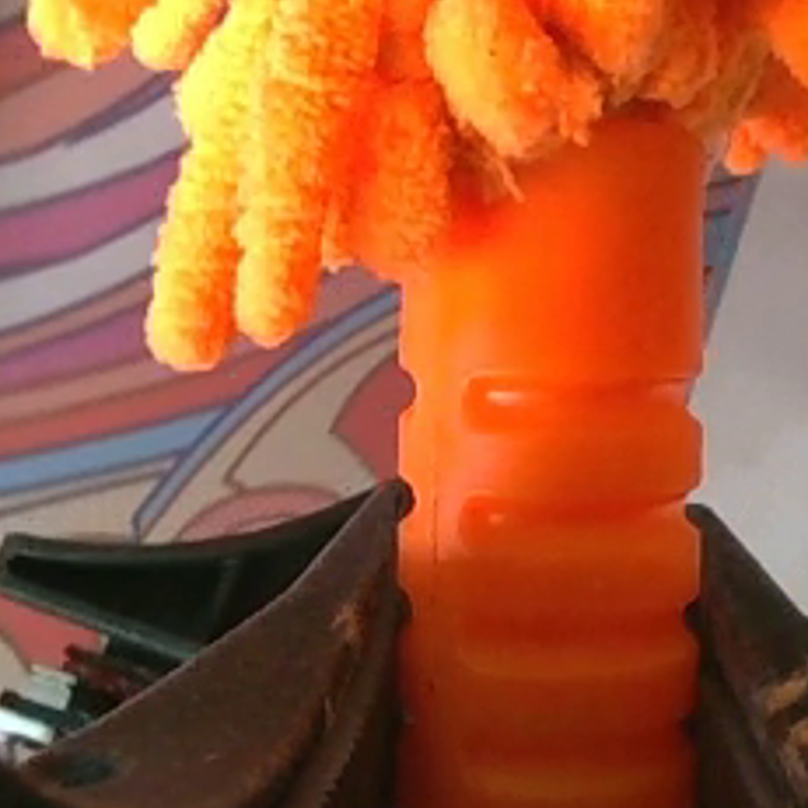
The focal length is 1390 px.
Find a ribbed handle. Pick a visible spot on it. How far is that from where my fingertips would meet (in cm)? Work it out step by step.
Where the fingertips would meet: pixel (555, 526), depth ≈ 14.9 cm
Ribbed handle: pixel (554, 330), depth ≈ 10.3 cm
Ahead = object depth − fingertip depth = 10.3 − 14.9 = -4.6 cm
Right of the fingertips ≈ 0.0 cm
Down from the fingertips ≈ -2.0 cm
Straight-line distance = √(ahead² + right² + down²) = √((-4.6)² + 0.0² + (-2.0)²) = 5.0 cm
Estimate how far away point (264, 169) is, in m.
0.093
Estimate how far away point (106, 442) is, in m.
0.564
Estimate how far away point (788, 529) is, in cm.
59.8
